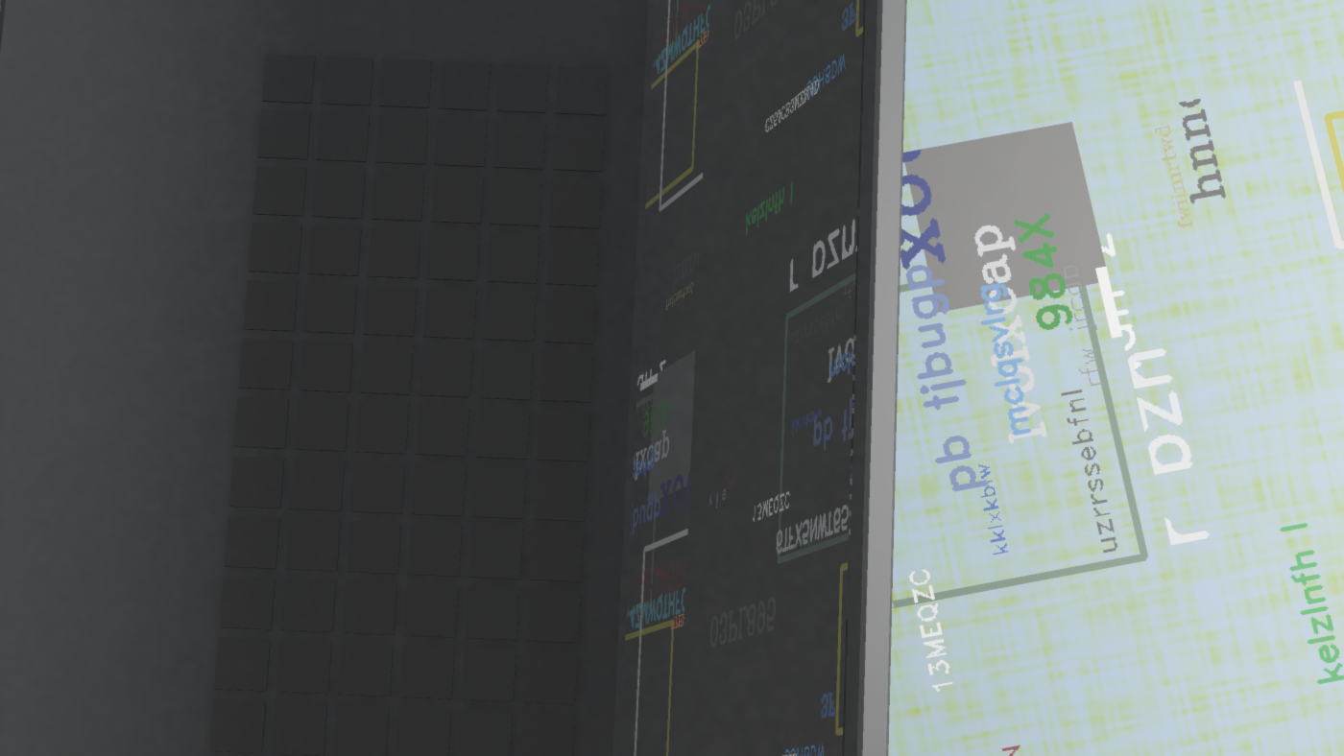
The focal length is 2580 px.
Operator: camera to the spot at (996, 670) distance pls
Give it in centimetres. Round it. Just the number.
Robot: 81
Operator: Where along the depth axis is the laptop at (448, 376), counting from the camera (centimetres)? Round it. Just the number.
Robot: 81
Operator: Looking at this photo, is the spot at (743, 653) farther from the camera than the spot at (20, 668)? Answer yes or no.
Robot: No
